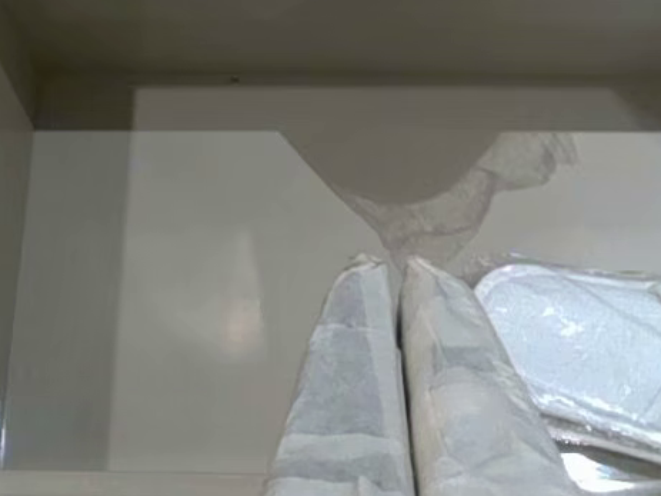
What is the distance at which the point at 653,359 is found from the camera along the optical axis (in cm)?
48.5

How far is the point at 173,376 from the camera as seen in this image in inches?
20.43

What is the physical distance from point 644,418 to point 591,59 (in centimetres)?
21.9

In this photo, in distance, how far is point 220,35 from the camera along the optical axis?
1.792ft

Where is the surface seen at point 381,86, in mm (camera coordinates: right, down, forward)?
(31, -98, 592)

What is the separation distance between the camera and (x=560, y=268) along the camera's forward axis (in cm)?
52.3

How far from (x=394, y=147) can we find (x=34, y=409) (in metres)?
0.263

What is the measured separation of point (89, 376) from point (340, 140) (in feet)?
0.681

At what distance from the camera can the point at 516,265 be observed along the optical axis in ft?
1.709

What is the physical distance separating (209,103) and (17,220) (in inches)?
5.43

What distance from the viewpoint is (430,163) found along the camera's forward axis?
22.68 inches

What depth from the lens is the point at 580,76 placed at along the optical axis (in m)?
0.587

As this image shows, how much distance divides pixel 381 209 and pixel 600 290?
0.448 feet

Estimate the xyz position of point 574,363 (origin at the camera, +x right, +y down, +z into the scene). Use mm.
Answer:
(128, 62, 488)

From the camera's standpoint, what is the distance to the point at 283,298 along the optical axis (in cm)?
54.0

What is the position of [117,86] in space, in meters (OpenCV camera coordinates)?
(-0.133, -0.099, 0.591)

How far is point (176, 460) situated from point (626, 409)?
0.240 metres

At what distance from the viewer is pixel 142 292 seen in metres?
0.540
